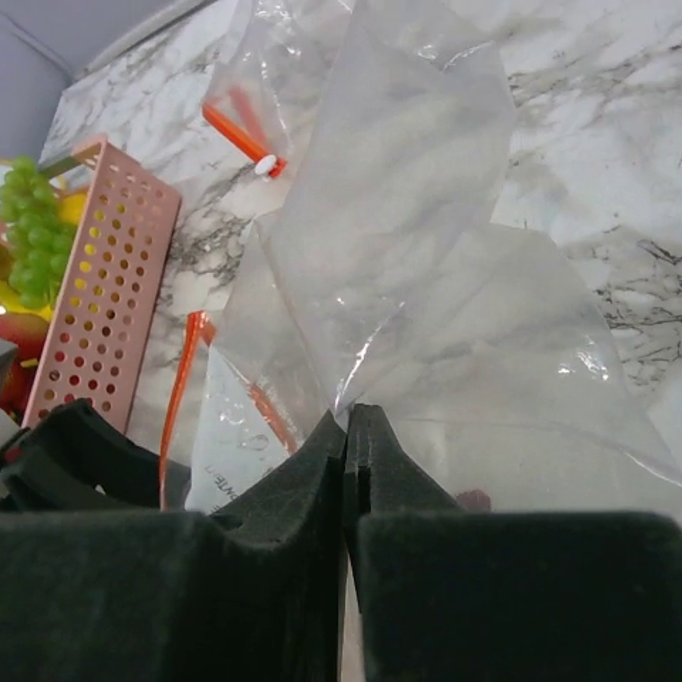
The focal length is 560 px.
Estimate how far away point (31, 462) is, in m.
0.250
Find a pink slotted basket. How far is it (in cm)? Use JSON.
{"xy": [90, 361], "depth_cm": 44.2}
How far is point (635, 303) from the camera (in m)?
0.257
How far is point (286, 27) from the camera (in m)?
0.501
